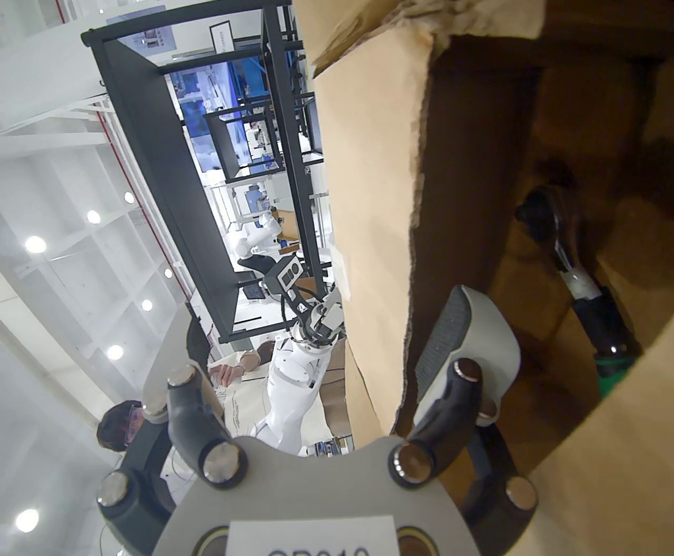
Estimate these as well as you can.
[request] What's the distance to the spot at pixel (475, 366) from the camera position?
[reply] Approximately 7 cm.
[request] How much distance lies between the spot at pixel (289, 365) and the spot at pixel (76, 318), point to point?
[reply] approx 457 cm
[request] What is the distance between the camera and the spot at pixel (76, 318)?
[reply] Close to 339 cm.
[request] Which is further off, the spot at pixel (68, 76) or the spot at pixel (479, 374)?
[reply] It would be the spot at pixel (68, 76).
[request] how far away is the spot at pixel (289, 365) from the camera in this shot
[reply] Depth: 47 cm.
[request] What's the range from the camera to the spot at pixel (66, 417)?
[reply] Close to 288 cm.
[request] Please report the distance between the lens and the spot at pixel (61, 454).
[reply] The camera is 268 cm from the spot at pixel (61, 454).
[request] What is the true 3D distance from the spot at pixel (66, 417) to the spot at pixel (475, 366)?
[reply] That's roughly 467 cm.
